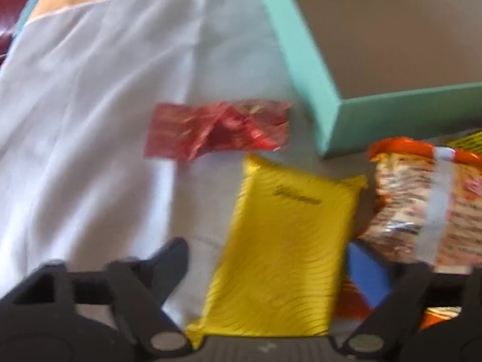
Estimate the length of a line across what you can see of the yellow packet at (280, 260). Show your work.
True span ≈ 5.8 cm
Edge pixels: (226, 243), (343, 281)
Span in pixels = √((343 - 226)² + (281 - 243)²) = 123 px
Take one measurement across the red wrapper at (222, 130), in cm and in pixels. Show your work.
True span ≈ 8.2 cm
Edge pixels: (147, 134), (288, 128)
Span in pixels = √((288 - 147)² + (134 - 128)²) = 141 px
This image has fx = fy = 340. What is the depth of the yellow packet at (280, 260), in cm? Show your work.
Distance from the camera = focal length × true span / span in pixels = 340 × 5.8 / 123 = 16.0 cm
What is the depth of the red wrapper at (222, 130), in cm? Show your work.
Distance from the camera = focal length × true span / span in pixels = 340 × 8.2 / 141 = 19.8 cm
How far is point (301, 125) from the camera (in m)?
0.210
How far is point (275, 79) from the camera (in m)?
0.231
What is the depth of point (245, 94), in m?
0.225
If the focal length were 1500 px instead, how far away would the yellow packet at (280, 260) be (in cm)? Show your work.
Distance from the camera = focal length × true span / span in pixels = 1500 × 5.8 / 123 = 70.7 cm
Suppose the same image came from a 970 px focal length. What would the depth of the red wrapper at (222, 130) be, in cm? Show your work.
Distance from the camera = focal length × true span / span in pixels = 970 × 8.2 / 141 = 56.4 cm
